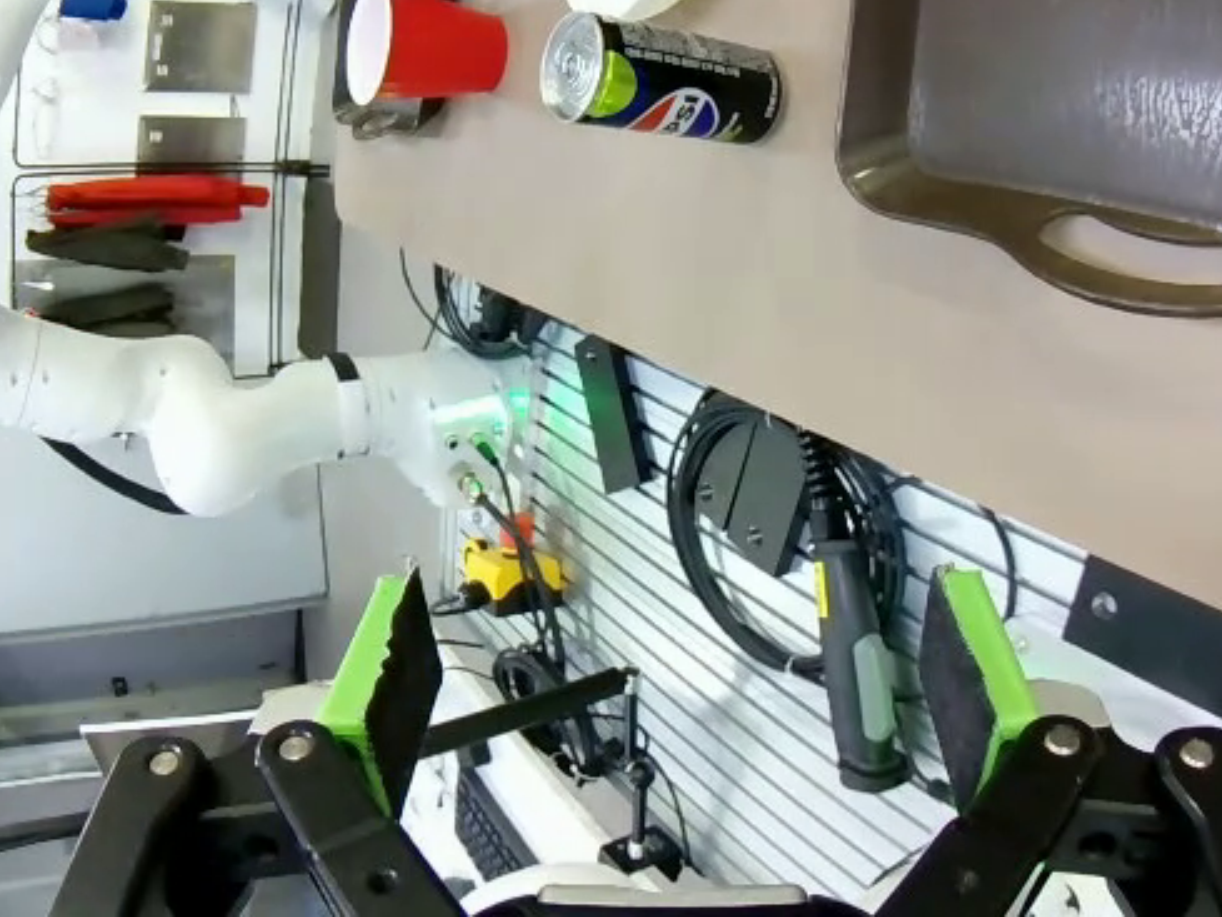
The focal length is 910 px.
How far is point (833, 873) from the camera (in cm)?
63.7
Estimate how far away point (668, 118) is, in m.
0.423
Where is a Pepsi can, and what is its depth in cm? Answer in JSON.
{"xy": [613, 73], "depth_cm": 38.8}
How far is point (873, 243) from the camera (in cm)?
41.5
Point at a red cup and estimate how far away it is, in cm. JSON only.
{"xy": [413, 48], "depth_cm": 64.8}
